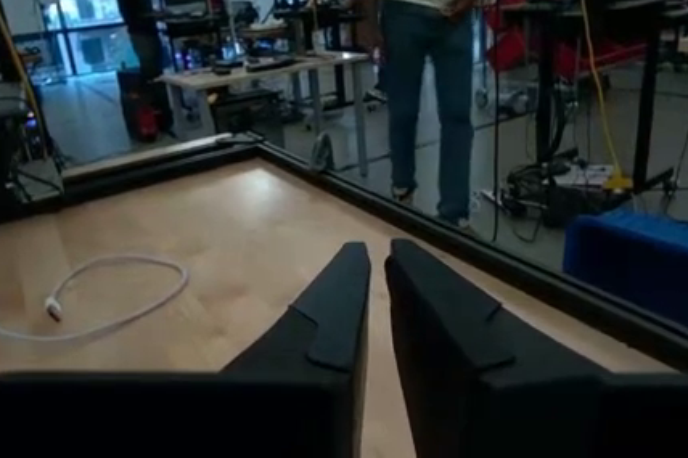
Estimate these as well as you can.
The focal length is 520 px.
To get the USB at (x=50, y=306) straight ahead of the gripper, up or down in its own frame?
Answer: Down.
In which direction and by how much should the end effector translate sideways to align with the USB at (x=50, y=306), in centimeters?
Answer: Left by 25.0cm.
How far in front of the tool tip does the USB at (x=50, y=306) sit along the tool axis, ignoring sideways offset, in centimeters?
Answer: 28.0cm.
